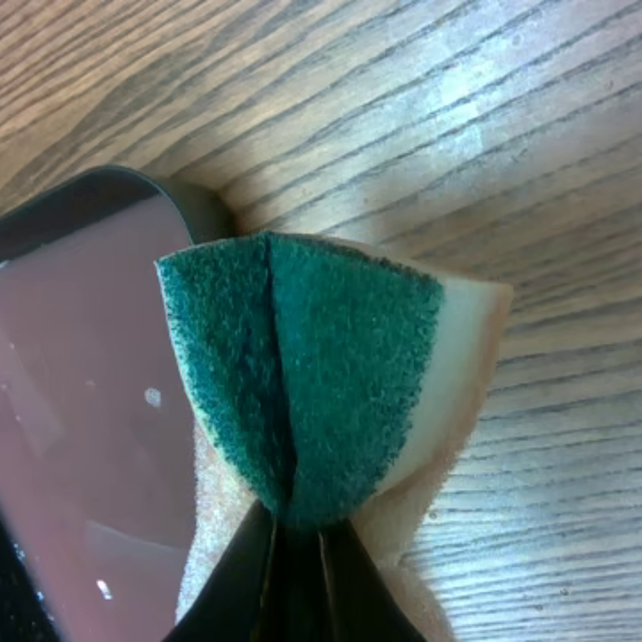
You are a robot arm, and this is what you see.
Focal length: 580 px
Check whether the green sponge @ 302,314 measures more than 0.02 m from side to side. yep
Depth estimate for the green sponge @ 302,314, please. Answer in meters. 0.084
